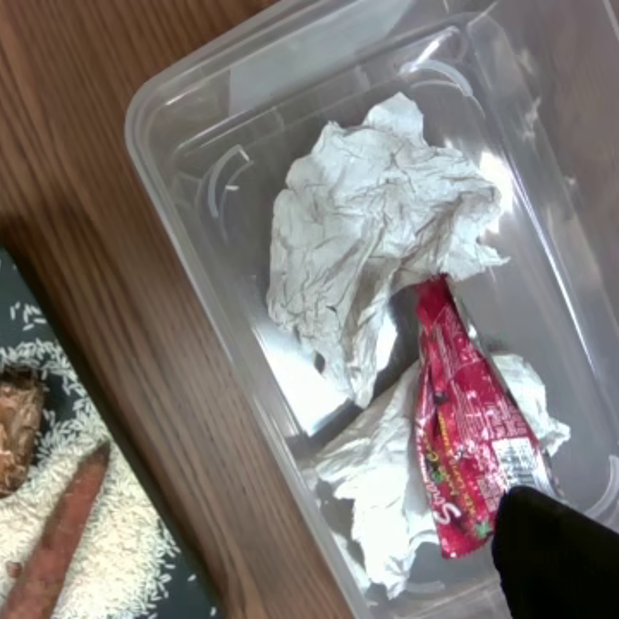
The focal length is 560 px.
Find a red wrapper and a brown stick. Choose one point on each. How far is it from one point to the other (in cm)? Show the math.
Red wrapper: pixel (478, 447), depth ~ 27.2 cm
Brown stick: pixel (35, 592), depth ~ 28.7 cm
Difference in the image plane ~ 23.6 cm
Depth difference = 28.7 - 27.2 = 1.5 cm
Total distance = sqrt(difference in the image plane**2 + depth difference**2) = sqrt(23.6**2 + 1.5**2) = 23.6 cm
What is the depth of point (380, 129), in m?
0.275
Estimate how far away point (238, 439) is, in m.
0.311
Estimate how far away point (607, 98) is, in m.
0.243
